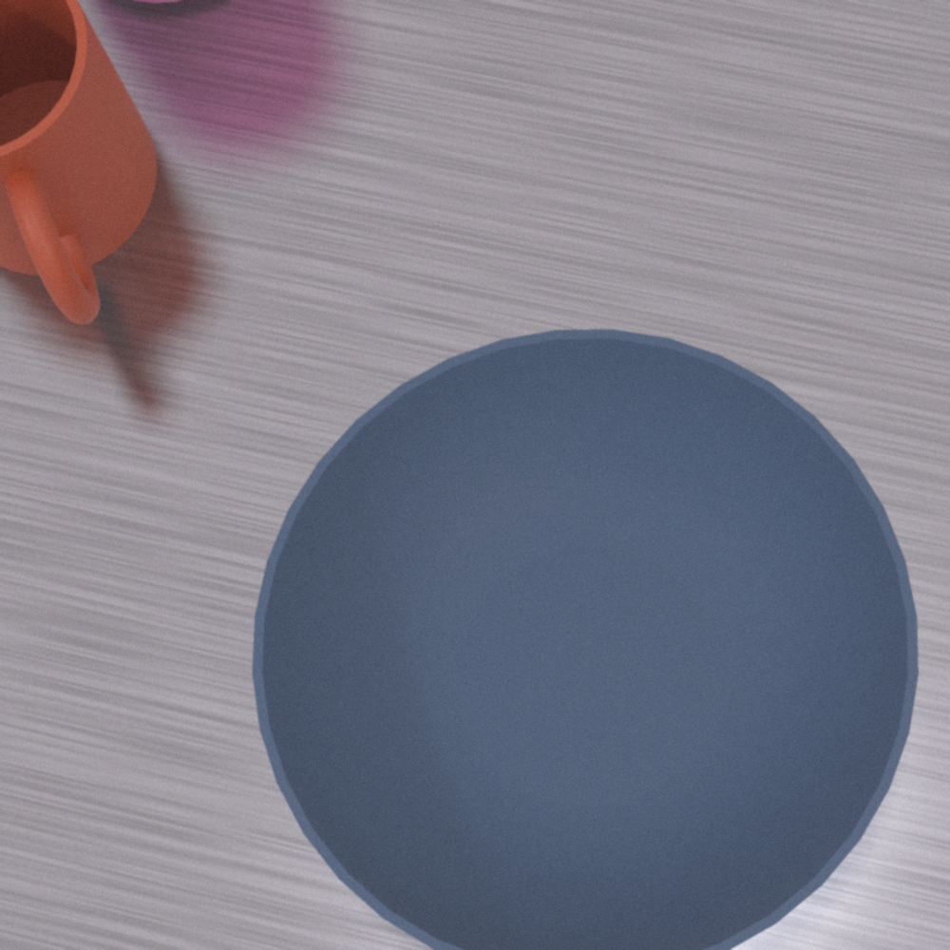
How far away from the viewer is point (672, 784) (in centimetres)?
78.0

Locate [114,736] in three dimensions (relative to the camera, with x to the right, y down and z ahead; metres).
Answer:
(-0.112, 0.081, 0.804)

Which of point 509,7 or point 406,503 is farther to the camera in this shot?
point 509,7

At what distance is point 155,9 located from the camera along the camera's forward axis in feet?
2.853

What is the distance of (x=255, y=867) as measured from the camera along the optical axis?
0.789m

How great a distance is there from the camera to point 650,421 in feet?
2.595

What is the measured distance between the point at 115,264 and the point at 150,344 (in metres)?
0.031

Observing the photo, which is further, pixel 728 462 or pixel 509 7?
pixel 509 7

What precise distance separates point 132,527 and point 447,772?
5.10 inches

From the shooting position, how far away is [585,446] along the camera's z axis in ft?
2.619

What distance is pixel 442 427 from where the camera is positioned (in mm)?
789

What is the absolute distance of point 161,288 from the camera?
2.765ft

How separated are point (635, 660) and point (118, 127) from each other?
0.229m

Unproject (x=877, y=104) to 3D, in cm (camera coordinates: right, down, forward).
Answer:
(13.0, -12.0, 83.6)

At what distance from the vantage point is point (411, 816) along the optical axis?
773 mm

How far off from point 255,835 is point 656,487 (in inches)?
6.40

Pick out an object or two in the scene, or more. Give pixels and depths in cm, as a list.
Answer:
- bowl [585,650]: 79.3 cm
